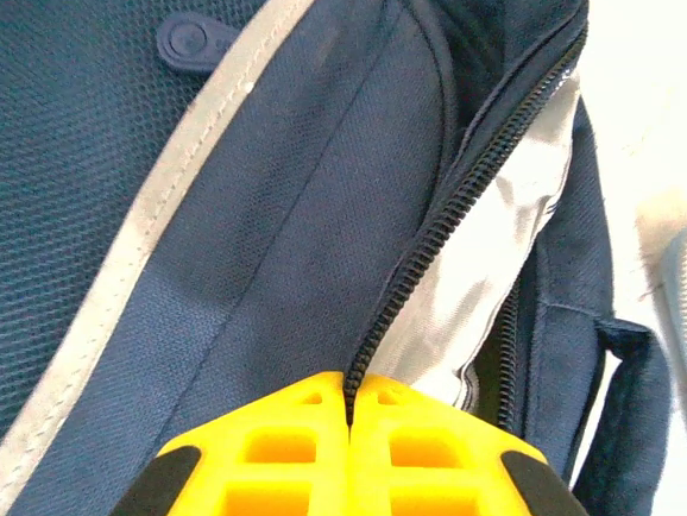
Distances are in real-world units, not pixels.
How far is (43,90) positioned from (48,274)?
2.01 inches

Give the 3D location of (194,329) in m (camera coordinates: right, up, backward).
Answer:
(-0.041, -0.020, -0.128)

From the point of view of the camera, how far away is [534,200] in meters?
0.12

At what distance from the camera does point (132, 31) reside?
5.22 inches

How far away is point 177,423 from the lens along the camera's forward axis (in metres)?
0.12

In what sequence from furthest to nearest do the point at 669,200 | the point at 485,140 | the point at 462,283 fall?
the point at 669,200 > the point at 462,283 > the point at 485,140

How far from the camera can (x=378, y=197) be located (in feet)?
0.45

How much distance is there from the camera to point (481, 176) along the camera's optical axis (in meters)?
0.08

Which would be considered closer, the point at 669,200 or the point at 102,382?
the point at 102,382

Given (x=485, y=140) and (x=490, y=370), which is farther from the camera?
(x=490, y=370)

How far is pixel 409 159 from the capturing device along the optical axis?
0.14m

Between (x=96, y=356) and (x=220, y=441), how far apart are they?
0.08 metres

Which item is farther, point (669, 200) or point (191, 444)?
point (669, 200)

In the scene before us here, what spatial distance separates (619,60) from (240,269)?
0.18 meters

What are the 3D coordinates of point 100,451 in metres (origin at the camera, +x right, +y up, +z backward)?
(-0.064, -0.051, -0.122)

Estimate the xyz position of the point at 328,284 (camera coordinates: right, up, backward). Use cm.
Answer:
(-0.4, -0.8, -13.3)

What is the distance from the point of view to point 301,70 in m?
0.14

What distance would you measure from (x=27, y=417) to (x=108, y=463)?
0.02 meters

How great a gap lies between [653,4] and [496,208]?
0.15 m

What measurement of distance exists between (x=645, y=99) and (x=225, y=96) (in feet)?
0.56

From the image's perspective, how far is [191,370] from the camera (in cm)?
12.6

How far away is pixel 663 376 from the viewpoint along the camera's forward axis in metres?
0.12

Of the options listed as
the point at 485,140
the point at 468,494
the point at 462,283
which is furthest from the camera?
the point at 462,283
